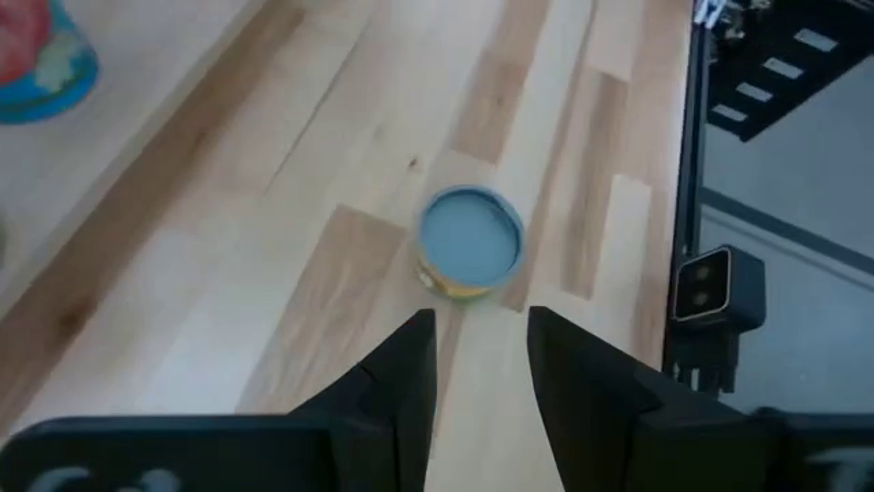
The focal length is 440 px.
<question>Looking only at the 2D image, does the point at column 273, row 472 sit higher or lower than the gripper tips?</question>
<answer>Lower.</answer>
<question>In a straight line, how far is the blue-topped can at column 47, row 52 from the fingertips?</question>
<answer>23.6 cm.</answer>
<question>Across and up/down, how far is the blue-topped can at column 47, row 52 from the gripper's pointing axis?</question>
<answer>18.9 cm to the left, 7.2 cm up.</answer>
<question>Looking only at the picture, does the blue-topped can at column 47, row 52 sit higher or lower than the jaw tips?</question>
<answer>Higher.</answer>
